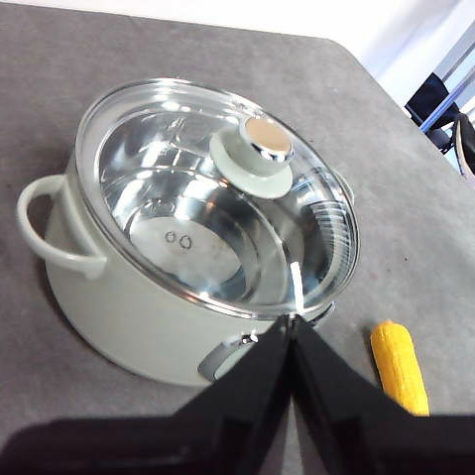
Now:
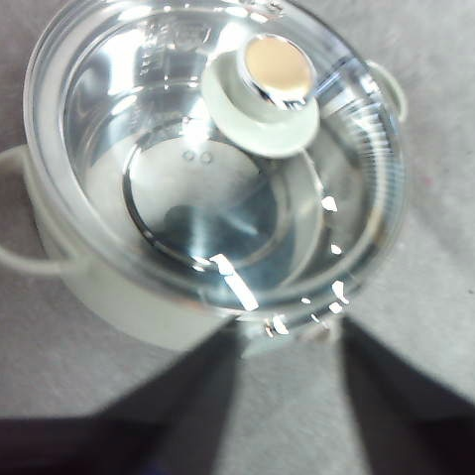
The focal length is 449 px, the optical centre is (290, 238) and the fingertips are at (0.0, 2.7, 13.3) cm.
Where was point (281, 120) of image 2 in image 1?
[266, 172]
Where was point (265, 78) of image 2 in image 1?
[259, 140]
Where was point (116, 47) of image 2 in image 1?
[144, 128]
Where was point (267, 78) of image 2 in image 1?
[260, 141]
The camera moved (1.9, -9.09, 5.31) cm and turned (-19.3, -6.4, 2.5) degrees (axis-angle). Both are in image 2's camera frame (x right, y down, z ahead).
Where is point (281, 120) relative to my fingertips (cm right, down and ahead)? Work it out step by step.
Match in image 1: (266, 172)
Lens distortion: small
With the camera's turn undone = (266, 172) rotated by (19.3, 6.4, -2.5) degrees = (310, 3)
Parallax in y = 3 − 120 = -117 px
Pixels from centre = 3 − 238 = -235 px
Depth = (focal length × move down − pixels from centre × move ahead) ÷ parallax = (449 × (-9.09) − (-235) × 5.31) ÷ (-117) = (-4081.41 − (-1247.85)) ÷ (-117) = -2833.56 ÷ (-117) = 24.2 cm
Right of the camera = (x − centre x) × depth ÷ focal length = (281 − 290) × 24.2 ÷ 449 = -0.5 cm
Down from the camera = (y − centre y) × depth ÷ focal length = (120 − 238) × 24.2 ÷ 449 = -6.4 cm
From the fingertips = (right, down, depth) − fingertips = (-0.5, -6.4, 24.2) − (0.0, 2.7, 13.3) = (-0.5, -9.1, 10.9) cm
Between the fingers? no
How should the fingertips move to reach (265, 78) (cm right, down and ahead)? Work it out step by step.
Match in image 1: (259, 140)
Lens distortion: small
With the camera's turn undone = (259, 140) rotated by (19.3, 6.4, -2.5) degrees = (300, -37)
Parallax in y = -37 − 78 = -115 px
Pixels from centre = -37 − 238 = -275 px
Depth = (focal length × move down − pixels from centre × move ahead) ÷ parallax = (449 × (-9.09) − (-275) × 5.31) ÷ (-115) = (-4081.41 − (-1460.25)) ÷ (-115) = -2621.16 ÷ (-115) = 22.8 cm
Right of the camera = (x − centre x) × depth ÷ focal length = (265 − 290) × 22.8 ÷ 449 = -1.3 cm
Down from the camera = (y − centre y) × depth ÷ focal length = (78 − 238) × 22.8 ÷ 449 = -8.1 cm
From the fingertips = (right, down, depth) − fingertips = (-1.3, -8.1, 22.8) − (0.0, 2.7, 13.3) = (-1.3, -10.8, 9.5) cm
Between the fingers? no
